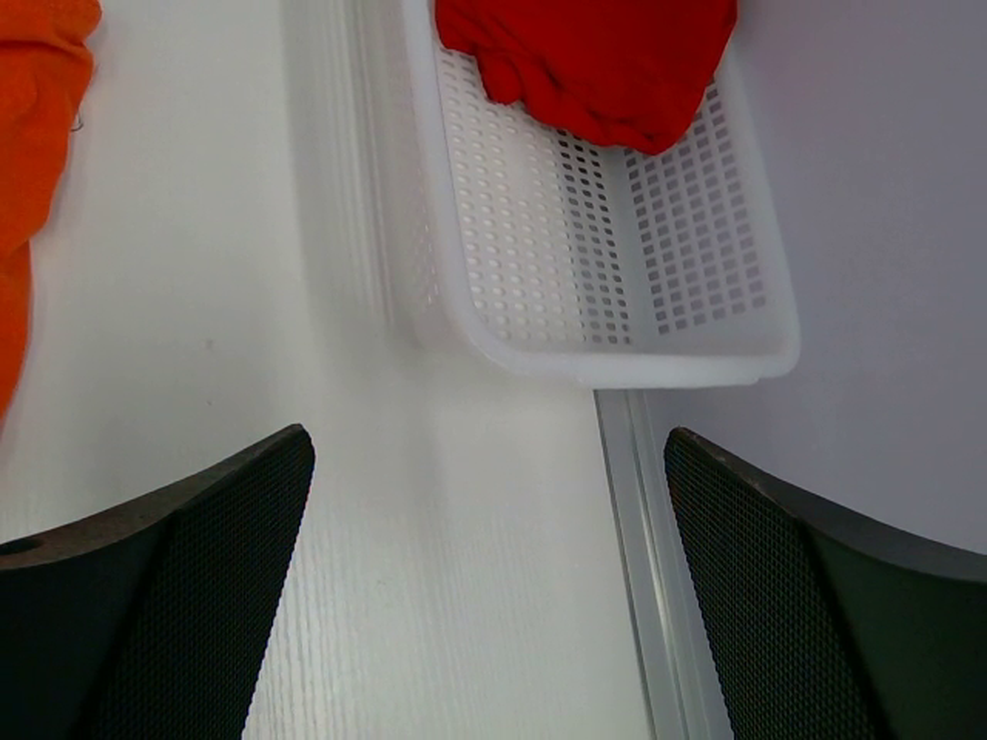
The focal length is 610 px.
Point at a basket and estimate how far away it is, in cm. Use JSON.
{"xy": [583, 262], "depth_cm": 43.0}
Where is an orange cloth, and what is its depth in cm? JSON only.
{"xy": [47, 62], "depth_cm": 26.0}
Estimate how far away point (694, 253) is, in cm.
42.4
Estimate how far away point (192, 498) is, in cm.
9.7
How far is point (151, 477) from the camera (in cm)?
26.0
